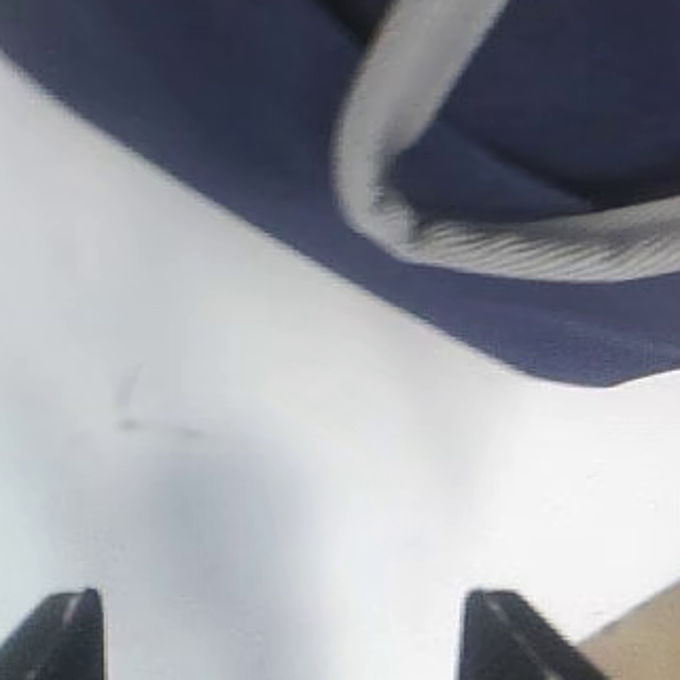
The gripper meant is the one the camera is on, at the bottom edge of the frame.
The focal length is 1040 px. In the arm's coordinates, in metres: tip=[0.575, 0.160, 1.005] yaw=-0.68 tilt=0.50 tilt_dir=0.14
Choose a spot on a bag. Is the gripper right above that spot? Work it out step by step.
Bag: pixel (638, 149)
Spot straight below the gripper: (27, 485)
Gap right in the image ≈ 0.114 m
Gap up in the image ≈ 0.086 m
Image right, in the arm's axes = (cos(yaw), sin(yaw)) = (cos(-0.68), sin(-0.68)) = (0.778, -0.629)
Image up, in the arm's axes = (-sin(yaw), cos(yaw)) = (0.629, 0.778)
Move = gap right × image right + gap up × image up = 0.114 × (0.778, -0.629) + 0.086 × (0.629, 0.778) = (0.143, -0.005) m
Target = tip + move = (0.575, 0.160) + (0.143, -0.005) = (0.718, 0.155) m
Distance to move = √(0.143² + (-0.005)²) = 0.143 m
Lined up (within 0.02 m)? 0.143 ≥ 0.02, so no
